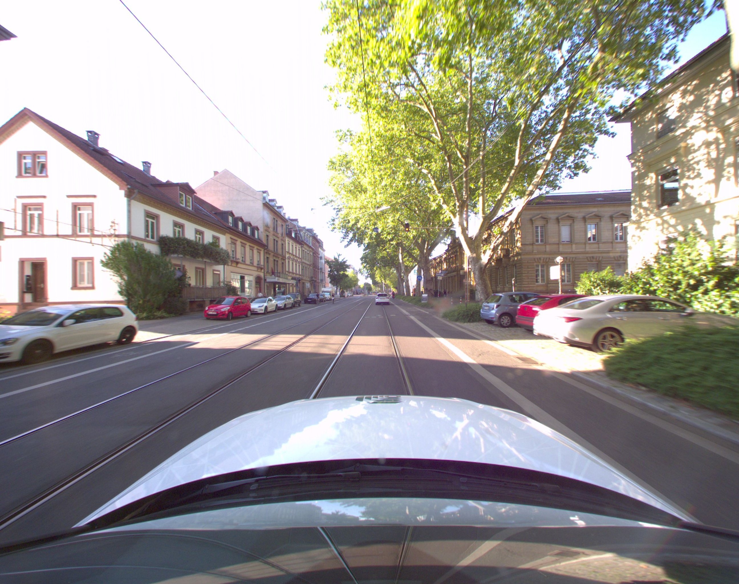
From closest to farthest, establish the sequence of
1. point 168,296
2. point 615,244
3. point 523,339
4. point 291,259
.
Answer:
point 523,339
point 168,296
point 615,244
point 291,259

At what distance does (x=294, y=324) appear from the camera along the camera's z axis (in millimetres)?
13474

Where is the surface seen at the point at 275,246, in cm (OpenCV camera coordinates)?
(-1603, -706, 4469)

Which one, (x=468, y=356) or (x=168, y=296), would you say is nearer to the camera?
(x=468, y=356)

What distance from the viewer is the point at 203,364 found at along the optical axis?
623 centimetres

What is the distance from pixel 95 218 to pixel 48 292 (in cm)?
530

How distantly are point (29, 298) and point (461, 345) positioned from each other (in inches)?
1029

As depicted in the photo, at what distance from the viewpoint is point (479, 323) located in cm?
1305

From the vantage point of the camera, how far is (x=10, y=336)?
6.99 m

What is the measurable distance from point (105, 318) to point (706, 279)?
2221 centimetres

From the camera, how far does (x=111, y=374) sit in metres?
5.49

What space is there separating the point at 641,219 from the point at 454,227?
36.5ft

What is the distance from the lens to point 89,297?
17187 mm

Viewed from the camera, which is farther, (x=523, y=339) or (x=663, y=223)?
(x=663, y=223)

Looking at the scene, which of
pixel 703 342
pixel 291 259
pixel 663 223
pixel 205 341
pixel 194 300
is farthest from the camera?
pixel 291 259

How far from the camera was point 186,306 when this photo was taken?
66.4 ft

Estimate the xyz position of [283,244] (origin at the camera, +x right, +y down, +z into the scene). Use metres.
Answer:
(-16.13, -8.01, 49.01)

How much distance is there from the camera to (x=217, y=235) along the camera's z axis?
2759 centimetres

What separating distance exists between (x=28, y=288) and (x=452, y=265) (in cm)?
5482

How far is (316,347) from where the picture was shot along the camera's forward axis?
25.1 ft

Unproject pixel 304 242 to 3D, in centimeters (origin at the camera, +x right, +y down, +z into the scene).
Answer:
(-1567, -1066, 6217)

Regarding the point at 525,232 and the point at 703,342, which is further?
the point at 525,232

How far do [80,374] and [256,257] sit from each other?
33363 mm
